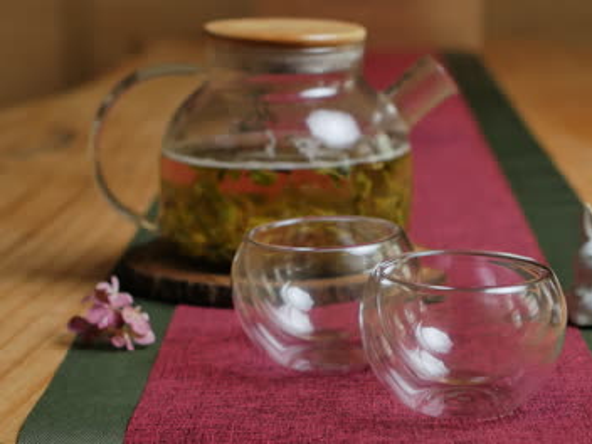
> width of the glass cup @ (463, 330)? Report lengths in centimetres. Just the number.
8.6
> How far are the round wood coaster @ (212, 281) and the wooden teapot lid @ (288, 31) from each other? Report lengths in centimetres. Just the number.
13.6
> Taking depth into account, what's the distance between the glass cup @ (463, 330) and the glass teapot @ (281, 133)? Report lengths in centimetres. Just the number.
20.3
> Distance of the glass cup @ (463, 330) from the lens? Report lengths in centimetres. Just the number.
70.2
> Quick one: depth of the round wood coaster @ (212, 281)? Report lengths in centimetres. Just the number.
84.6
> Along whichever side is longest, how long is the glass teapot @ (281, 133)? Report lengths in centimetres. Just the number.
19.4
